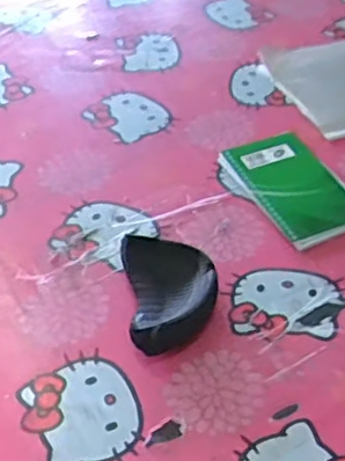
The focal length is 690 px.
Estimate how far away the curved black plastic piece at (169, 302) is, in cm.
51.8
